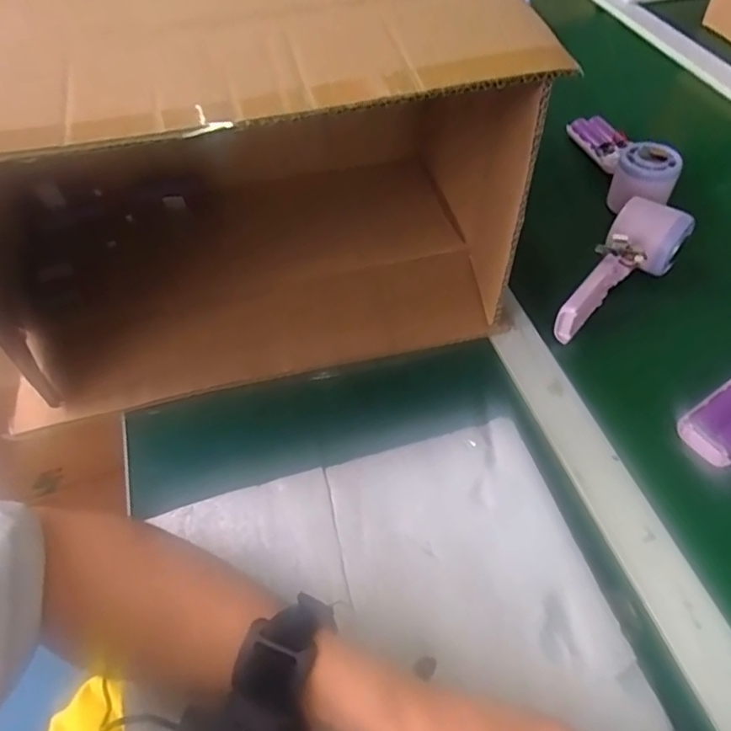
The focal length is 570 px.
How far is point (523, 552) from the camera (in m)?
0.362

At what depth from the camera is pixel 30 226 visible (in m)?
0.540

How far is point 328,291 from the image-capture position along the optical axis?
0.502m

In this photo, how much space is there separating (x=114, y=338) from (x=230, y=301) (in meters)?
0.100

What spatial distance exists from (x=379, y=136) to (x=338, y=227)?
0.392 ft

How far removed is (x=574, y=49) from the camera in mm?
1074

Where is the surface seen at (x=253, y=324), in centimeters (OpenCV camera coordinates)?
(-9.2, -3.4, 47.6)

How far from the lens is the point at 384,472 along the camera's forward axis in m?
0.393

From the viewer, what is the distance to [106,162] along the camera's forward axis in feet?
1.597

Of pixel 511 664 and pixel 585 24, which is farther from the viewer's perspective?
pixel 585 24

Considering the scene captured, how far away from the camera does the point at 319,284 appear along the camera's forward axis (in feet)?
1.653

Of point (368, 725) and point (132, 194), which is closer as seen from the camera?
point (368, 725)

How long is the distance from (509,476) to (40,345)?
15.38 inches

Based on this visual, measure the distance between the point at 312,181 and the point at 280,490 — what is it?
0.341 m

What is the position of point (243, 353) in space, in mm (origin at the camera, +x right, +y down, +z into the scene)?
(-97, -10, 460)

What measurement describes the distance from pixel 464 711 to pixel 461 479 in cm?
15.6

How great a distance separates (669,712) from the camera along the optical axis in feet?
1.021

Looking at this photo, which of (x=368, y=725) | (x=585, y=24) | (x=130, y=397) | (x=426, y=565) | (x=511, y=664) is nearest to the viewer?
(x=368, y=725)

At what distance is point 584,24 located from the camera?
3.443ft

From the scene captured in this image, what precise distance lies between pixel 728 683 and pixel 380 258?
394mm

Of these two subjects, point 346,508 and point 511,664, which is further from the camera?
point 346,508

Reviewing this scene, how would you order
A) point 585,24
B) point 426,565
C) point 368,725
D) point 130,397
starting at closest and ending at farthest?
1. point 368,725
2. point 426,565
3. point 130,397
4. point 585,24

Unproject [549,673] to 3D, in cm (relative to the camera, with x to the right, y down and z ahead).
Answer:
(10.3, 17.1, 32.0)
